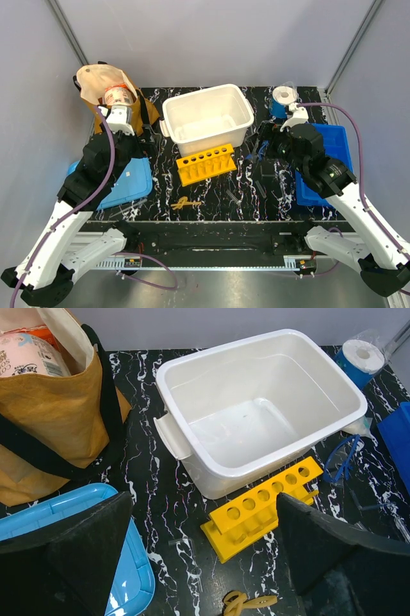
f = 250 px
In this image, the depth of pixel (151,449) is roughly 21.1 inches.
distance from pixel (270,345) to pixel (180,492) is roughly 13.6 inches
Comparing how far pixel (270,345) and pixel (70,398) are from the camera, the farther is pixel (270,345).
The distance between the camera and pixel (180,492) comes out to 19.8 inches.
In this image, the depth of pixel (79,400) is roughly 11.6 inches.
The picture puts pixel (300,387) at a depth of 21.4 inches.
